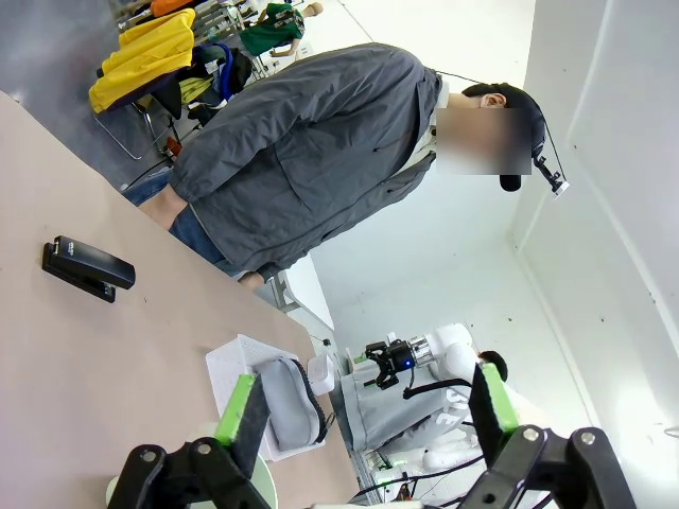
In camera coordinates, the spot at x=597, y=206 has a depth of 1.99m.
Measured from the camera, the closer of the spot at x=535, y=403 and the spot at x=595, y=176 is the spot at x=595, y=176.
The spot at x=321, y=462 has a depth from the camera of 0.88m.
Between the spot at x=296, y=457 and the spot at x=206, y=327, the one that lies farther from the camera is the spot at x=296, y=457.
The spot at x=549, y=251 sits 2.88m from the camera.
